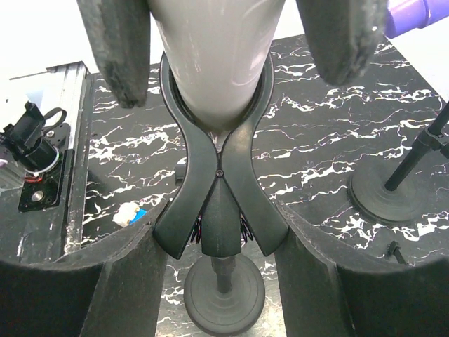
1. Left or right of the gripper: the round-base stand at (396,207)?
a. right b. left
a
2. How far should the end effector advance along its axis to be level with the round-base stand at (396,207)?
a. 140 mm b. 236 mm
a
